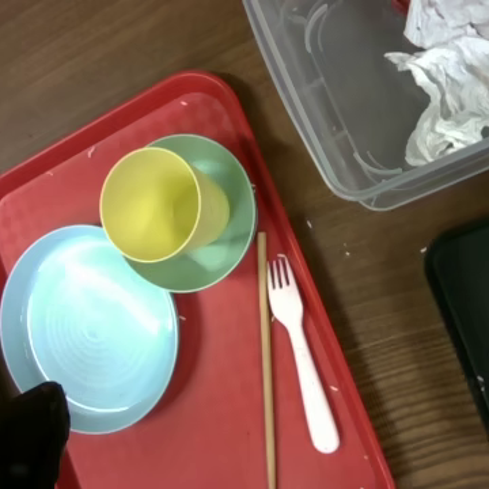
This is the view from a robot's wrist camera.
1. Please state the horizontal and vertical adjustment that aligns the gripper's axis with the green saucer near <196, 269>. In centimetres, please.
The gripper should go 6.5 centimetres to the left and 8.9 centimetres down.
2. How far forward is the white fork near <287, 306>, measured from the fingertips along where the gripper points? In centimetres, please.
Roughly 22.8 centimetres.
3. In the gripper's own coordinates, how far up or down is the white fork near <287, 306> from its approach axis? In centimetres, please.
The TCP, moving up or down in the gripper's own frame to center on the white fork near <287, 306>, needs to go 12.1 centimetres down.
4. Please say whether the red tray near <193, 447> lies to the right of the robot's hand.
No
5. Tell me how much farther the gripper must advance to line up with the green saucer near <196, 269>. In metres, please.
Around 0.230 metres to go.
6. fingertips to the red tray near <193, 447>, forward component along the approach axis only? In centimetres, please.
The red tray near <193, 447>: 20.3 centimetres.
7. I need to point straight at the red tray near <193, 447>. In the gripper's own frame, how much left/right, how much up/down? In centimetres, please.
To center the red tray near <193, 447> on the tool axis, the gripper moves 7.5 centimetres to the left and 25.0 centimetres down.
